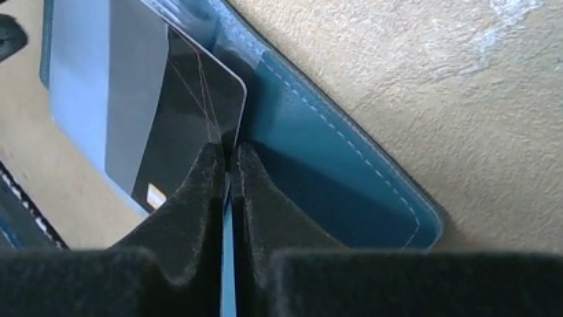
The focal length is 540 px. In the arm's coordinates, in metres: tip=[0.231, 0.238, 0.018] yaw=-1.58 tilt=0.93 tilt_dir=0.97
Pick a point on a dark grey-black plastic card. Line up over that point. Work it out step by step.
Dark grey-black plastic card: at (155, 102)
Where the gripper would land: (251, 141)
Error right in the image ~ -0.028 m
Error up in the image ~ 0.007 m
Image right, in the arm's axes = (cos(yaw), sin(yaw)) = (cos(-1.58), sin(-1.58)) = (-0.009, -1.000)
Image up, in the arm's axes = (-sin(yaw), cos(yaw)) = (1.000, -0.009)
Move = error right * image right + error up * image up = -0.028 * (-0.009, -1.000) + 0.007 * (1.000, -0.009) = (0.007, 0.028) m
Goal = tip + move = (0.231, 0.238) + (0.007, 0.028) = (0.238, 0.266) m
Distance to move = sqrt(0.007**2 + 0.028**2) = 0.029 m
Lined up already (within 0.02 m)? 0.029 >= 0.02, so no
